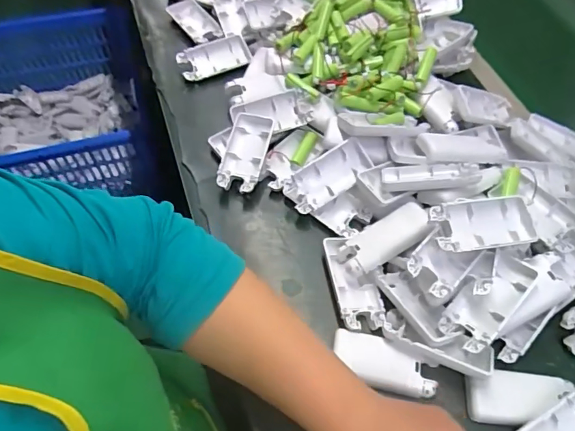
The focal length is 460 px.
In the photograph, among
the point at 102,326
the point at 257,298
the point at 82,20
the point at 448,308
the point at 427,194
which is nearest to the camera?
the point at 102,326

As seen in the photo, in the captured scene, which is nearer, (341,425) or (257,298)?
(341,425)

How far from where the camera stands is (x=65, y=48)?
134.8cm

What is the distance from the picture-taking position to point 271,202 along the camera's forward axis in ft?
1.686

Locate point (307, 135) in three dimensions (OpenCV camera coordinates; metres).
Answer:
(0.024, -0.097, 0.553)

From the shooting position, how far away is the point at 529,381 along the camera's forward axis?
1.327ft

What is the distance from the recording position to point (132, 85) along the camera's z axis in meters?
1.386

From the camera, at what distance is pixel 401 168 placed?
1.601ft

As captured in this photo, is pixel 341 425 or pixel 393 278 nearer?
pixel 341 425

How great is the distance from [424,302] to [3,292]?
1.144 ft

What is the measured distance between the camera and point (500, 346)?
41.6 cm

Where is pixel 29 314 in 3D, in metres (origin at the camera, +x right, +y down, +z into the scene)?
(-0.133, 0.051, 0.237)

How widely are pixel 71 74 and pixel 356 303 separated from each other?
130.5 cm

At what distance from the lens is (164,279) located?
1.145ft

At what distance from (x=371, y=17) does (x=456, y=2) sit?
12.2cm

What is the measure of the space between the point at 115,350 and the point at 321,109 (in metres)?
0.368

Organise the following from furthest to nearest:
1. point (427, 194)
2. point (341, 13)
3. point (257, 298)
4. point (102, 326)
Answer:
point (341, 13)
point (427, 194)
point (257, 298)
point (102, 326)

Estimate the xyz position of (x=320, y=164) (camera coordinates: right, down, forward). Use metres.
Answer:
(0.035, -0.055, 0.492)

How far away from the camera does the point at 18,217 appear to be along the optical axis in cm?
26.4

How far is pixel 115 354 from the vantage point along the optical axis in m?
0.281

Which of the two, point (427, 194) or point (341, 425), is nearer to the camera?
point (341, 425)

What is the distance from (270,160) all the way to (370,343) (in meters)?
0.233

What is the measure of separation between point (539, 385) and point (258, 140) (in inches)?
14.54
